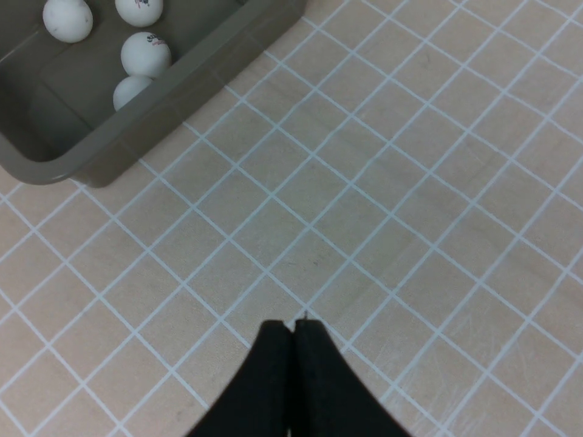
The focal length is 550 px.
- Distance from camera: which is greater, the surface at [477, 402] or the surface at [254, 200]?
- The surface at [254, 200]
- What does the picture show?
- A dark gripper points down at a beige tiled surface with pale lines, and a dark grey tray holding white balls sits at the upper left.
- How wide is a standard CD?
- About 12 cm across.
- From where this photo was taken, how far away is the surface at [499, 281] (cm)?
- Approx. 39.3 cm
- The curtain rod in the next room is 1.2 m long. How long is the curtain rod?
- 1.2 m.
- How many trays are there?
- There is one tray.
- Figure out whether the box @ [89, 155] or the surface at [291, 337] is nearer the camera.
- The surface at [291, 337]
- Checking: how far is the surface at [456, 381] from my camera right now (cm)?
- Approx. 36.9 cm
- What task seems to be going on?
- It looks like a gripper is being used to pick up balls or put them in a tray.
